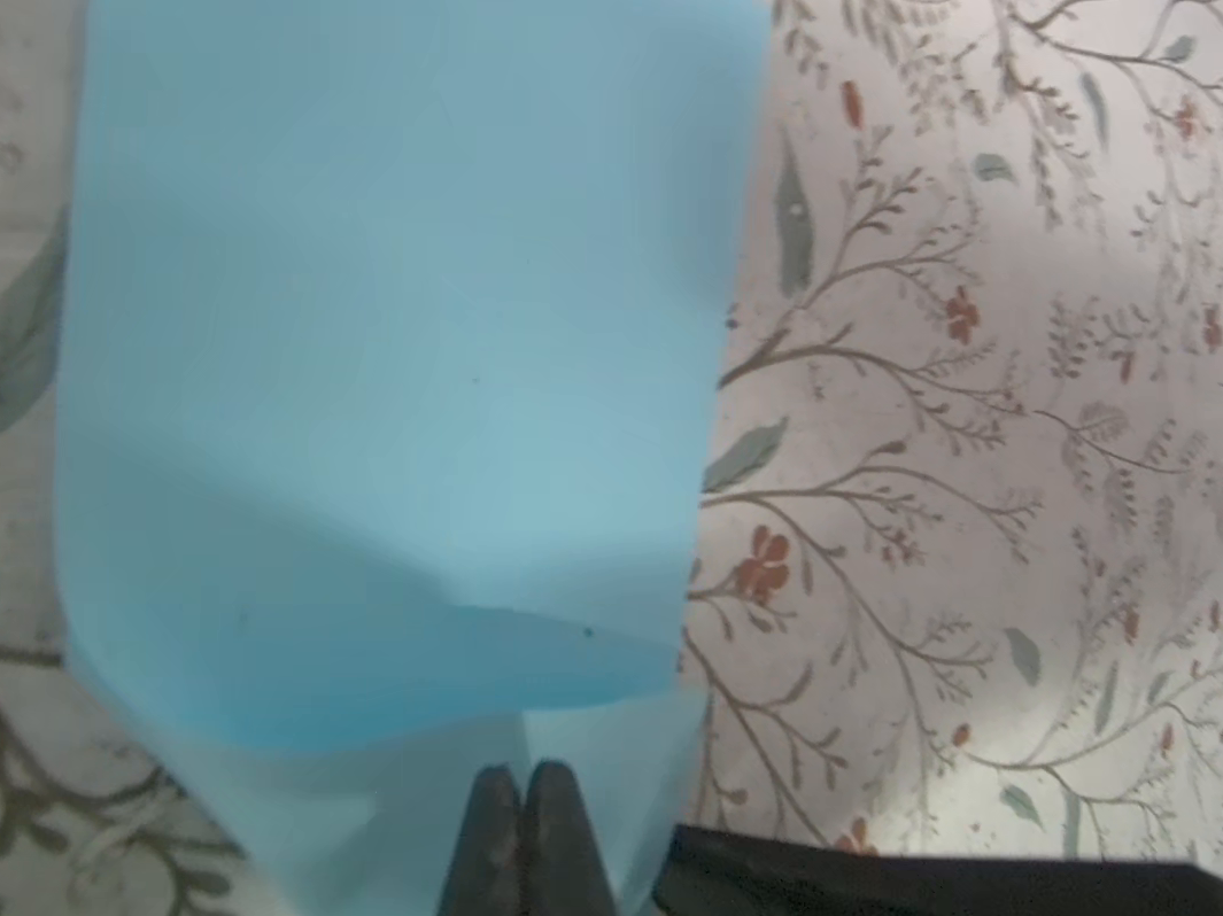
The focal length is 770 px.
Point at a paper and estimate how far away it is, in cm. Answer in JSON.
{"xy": [415, 152], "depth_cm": 11.1}
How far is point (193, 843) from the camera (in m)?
0.097
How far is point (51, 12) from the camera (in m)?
0.087
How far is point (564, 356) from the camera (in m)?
0.126
